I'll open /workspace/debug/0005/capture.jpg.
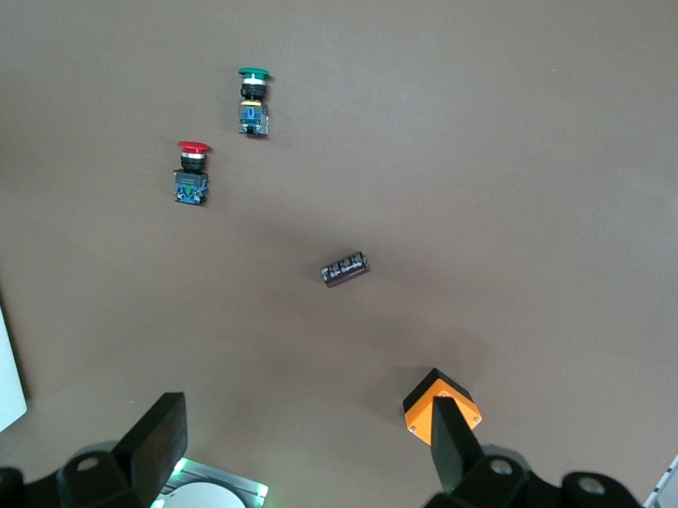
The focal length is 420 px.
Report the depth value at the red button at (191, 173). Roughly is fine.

540 mm.

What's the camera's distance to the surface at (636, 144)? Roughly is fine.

537 mm.

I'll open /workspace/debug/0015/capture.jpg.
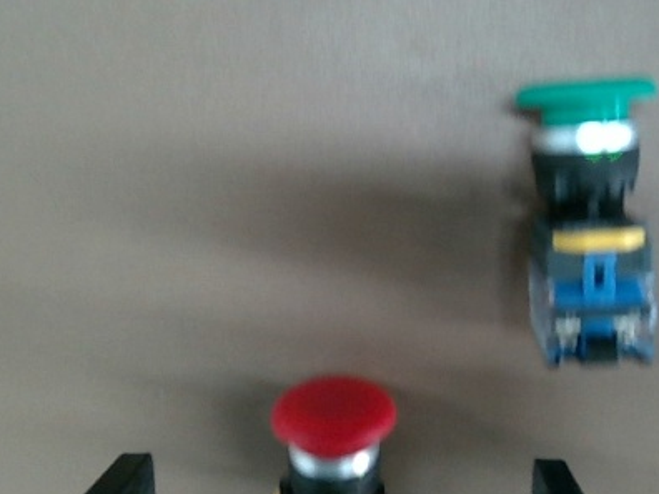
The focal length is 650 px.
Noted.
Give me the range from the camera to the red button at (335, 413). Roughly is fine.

199 mm.

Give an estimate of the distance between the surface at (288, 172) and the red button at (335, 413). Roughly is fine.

77 mm.

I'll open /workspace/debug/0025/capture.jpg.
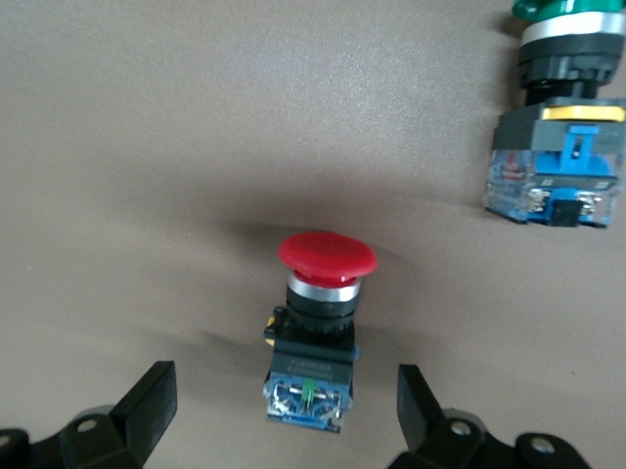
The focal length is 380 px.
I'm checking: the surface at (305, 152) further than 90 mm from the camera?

Yes.

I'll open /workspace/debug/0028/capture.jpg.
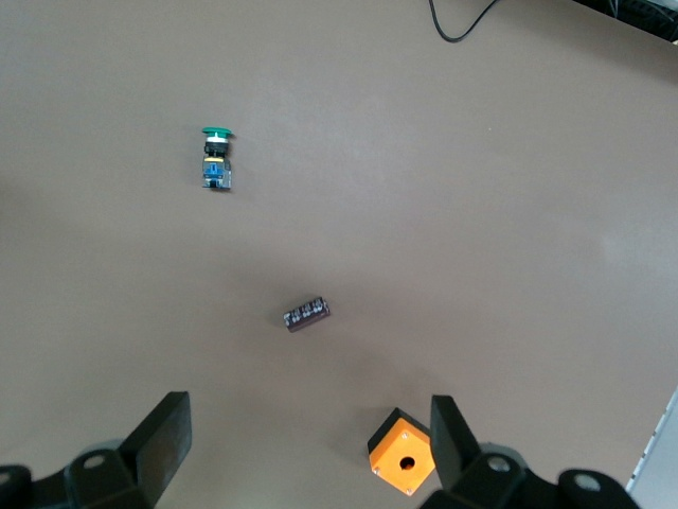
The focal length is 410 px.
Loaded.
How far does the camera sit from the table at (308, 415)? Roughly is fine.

623 mm.

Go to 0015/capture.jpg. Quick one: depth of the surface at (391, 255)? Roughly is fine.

209 mm.

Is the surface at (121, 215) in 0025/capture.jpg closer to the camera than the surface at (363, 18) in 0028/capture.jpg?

Yes.

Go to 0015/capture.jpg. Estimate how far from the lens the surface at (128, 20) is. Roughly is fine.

208 mm.

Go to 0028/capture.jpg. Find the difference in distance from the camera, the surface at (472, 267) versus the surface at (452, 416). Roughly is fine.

471 mm.

